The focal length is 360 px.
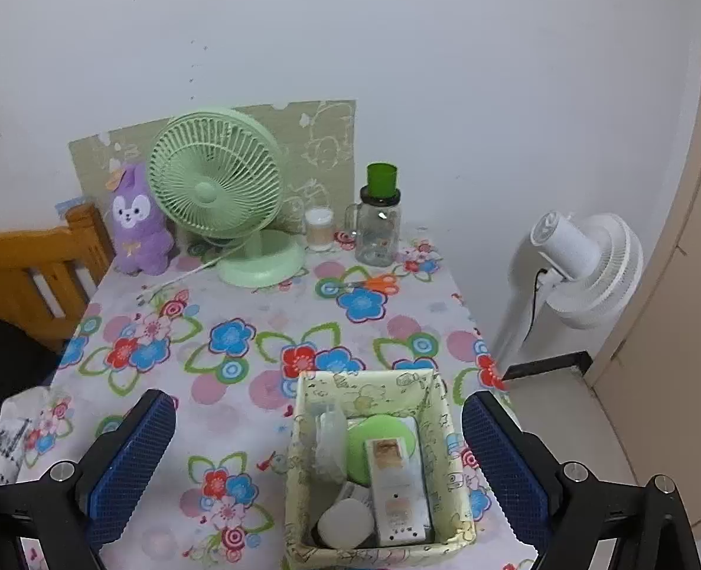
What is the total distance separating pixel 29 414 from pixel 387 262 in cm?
83.3

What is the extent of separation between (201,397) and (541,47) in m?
0.91

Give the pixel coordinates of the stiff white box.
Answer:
(399, 485)

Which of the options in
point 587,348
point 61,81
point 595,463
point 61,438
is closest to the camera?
point 61,438

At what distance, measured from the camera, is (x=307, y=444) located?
13.36 inches

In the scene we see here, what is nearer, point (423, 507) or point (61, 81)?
point (423, 507)

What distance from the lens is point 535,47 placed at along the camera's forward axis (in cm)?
57.1

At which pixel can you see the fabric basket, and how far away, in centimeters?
(444,419), 33.9 centimeters

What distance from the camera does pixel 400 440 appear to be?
36.7 cm

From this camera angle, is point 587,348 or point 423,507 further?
point 587,348

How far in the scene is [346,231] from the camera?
79.2cm

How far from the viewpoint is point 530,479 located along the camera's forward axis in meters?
0.07

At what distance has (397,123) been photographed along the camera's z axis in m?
0.67

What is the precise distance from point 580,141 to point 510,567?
0.88 m

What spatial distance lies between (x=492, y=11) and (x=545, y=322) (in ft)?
3.31

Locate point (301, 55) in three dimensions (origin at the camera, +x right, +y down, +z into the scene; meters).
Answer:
(-0.079, -0.412, 0.555)

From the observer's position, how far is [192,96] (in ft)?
1.86

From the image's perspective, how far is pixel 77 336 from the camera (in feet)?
1.73

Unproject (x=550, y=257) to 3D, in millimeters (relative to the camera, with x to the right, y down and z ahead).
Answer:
(452, -63, 732)
